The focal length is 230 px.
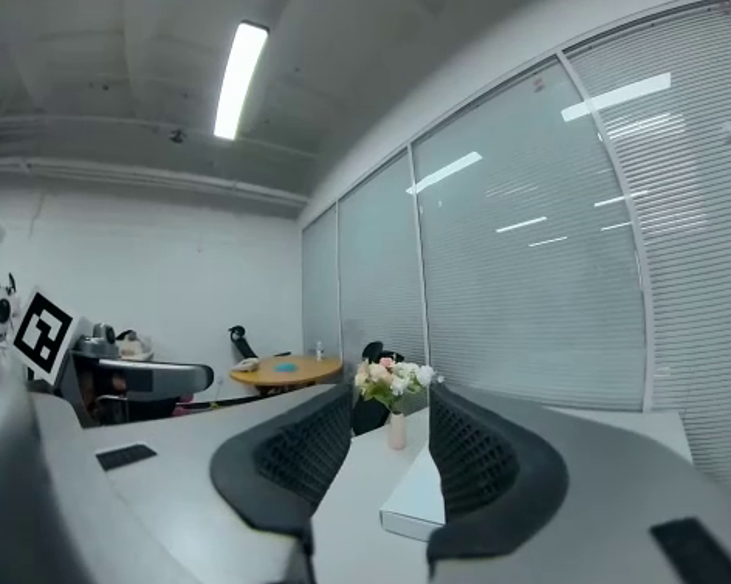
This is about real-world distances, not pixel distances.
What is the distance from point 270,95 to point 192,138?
53.37 inches

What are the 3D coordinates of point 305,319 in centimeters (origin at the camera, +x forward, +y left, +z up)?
(330.0, 84.3, -40.0)

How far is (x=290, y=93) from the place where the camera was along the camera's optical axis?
223.6 cm

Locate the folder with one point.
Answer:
(417,493)

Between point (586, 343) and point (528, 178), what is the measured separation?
805 millimetres

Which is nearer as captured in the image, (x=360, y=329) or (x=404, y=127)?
(x=404, y=127)

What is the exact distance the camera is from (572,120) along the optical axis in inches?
26.96

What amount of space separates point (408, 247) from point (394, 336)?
26.29 inches

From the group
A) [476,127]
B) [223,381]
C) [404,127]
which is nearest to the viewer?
[476,127]

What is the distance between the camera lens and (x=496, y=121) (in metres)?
1.007

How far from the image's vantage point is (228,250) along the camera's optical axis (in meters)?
3.077

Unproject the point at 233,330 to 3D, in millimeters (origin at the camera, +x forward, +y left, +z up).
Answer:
(2880, 1724, -524)

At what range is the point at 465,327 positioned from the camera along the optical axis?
4.083 ft

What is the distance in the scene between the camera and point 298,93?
7.388 feet

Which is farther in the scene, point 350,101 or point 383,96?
point 350,101

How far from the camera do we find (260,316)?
323.1cm

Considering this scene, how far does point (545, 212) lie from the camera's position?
0.864 metres

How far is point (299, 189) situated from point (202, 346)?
2678mm
